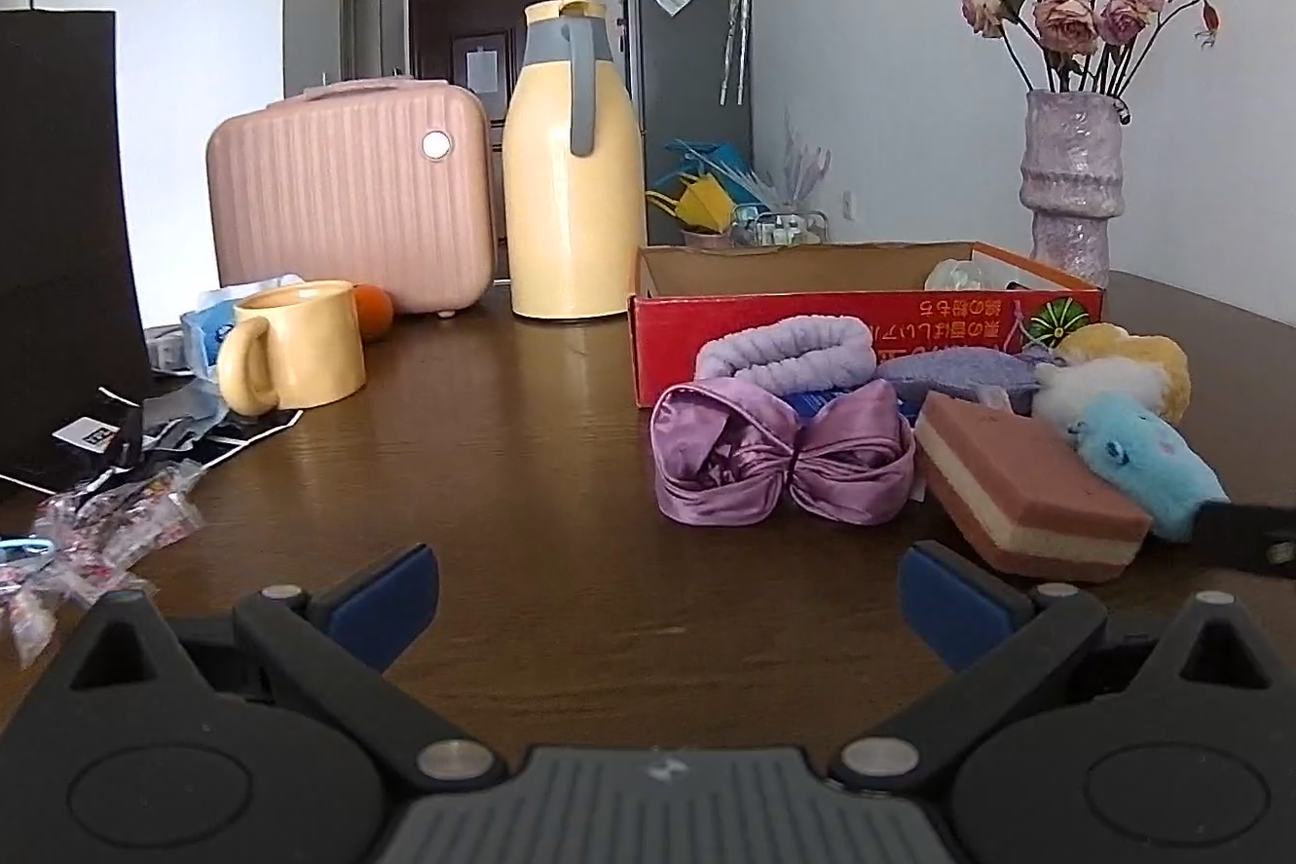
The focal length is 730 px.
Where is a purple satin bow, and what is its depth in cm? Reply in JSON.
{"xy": [732, 444], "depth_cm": 31.9}
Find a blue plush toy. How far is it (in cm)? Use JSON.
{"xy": [1132, 448], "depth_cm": 25.8}
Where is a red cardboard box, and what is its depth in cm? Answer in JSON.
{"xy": [667, 334], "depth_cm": 45.3}
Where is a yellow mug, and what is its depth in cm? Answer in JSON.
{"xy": [294, 343], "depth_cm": 46.1}
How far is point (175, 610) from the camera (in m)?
0.240
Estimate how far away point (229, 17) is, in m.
2.317
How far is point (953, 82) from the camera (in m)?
1.432
